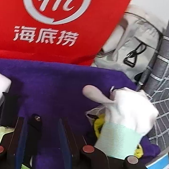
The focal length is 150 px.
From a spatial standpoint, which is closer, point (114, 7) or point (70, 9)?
point (70, 9)

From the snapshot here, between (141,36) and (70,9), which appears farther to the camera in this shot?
(141,36)

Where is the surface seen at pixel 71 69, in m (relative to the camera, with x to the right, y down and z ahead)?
(-0.023, -0.027, 0.271)

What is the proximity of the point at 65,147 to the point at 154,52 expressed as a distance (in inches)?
12.01

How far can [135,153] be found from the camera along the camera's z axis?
0.229m

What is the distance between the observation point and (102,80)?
320mm

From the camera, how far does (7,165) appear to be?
0.058m

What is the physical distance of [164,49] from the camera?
10.68 inches

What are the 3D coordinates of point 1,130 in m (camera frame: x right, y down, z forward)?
(-0.093, 0.055, 0.144)

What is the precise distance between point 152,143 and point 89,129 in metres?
0.164

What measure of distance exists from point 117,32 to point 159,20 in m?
0.107

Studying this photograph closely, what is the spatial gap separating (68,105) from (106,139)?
0.297 ft

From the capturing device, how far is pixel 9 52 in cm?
20.6

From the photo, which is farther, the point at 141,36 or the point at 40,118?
the point at 141,36

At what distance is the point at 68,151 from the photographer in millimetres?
79

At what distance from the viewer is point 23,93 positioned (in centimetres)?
22.7

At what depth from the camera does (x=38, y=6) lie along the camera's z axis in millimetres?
158
